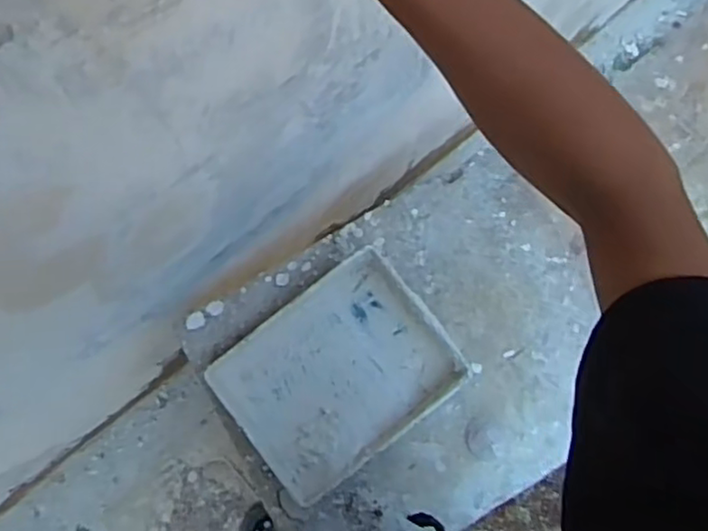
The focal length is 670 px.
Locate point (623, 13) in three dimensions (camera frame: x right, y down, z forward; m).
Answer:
(0.776, -0.724, 1.926)

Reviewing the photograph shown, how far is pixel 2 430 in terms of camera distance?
114.5 centimetres

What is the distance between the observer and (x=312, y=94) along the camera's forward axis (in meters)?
0.946

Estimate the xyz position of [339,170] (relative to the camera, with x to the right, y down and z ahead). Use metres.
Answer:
(-0.028, -0.181, 1.270)

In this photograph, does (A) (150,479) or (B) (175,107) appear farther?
(A) (150,479)

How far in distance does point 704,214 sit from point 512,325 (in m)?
1.031

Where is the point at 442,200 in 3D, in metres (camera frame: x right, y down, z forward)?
(0.165, -0.120, 1.244)

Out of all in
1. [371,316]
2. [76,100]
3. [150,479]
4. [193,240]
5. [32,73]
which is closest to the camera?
[32,73]

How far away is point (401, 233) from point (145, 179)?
0.536 m

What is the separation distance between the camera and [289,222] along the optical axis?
1.317 metres

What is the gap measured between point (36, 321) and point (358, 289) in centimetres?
52.2

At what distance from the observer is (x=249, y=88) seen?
80.9 centimetres

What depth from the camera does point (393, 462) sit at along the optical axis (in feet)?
3.788

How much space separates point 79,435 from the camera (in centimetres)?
153.4

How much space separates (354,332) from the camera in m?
1.172

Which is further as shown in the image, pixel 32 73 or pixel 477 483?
pixel 477 483

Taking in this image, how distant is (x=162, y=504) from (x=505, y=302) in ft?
3.293

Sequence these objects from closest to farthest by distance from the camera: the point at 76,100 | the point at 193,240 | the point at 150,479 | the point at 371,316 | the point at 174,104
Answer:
the point at 76,100 → the point at 174,104 → the point at 193,240 → the point at 371,316 → the point at 150,479

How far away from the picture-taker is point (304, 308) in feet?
3.782

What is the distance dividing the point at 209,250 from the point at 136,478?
0.802 meters

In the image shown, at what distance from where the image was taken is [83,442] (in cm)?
161.5

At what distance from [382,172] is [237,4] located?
2.948 feet
